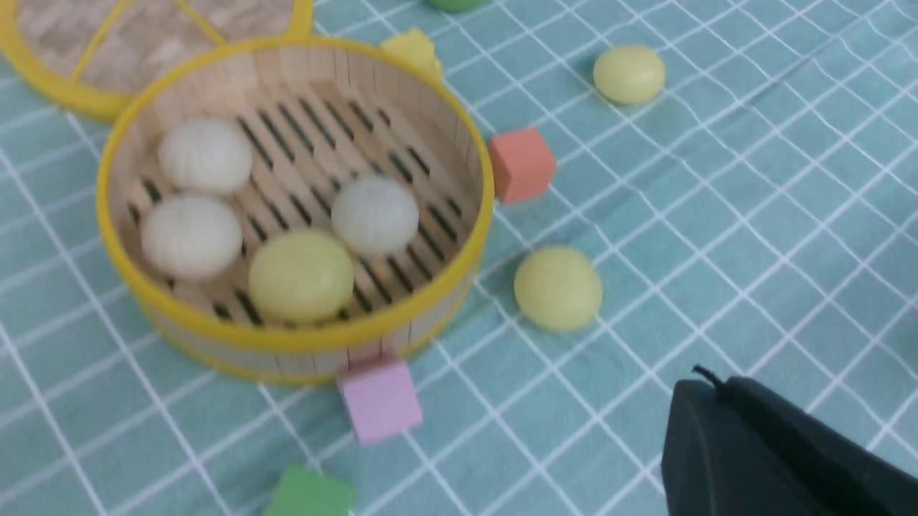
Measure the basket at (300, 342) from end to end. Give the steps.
True size ≈ 21.5 cm
Opposite edges: (115, 267), (485, 144)
Apparent size = sqrt((485 - 115)^2 + (267 - 144)^2) = 390 px
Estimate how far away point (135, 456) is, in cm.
33.9
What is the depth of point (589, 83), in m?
0.545
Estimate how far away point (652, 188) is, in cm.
48.9
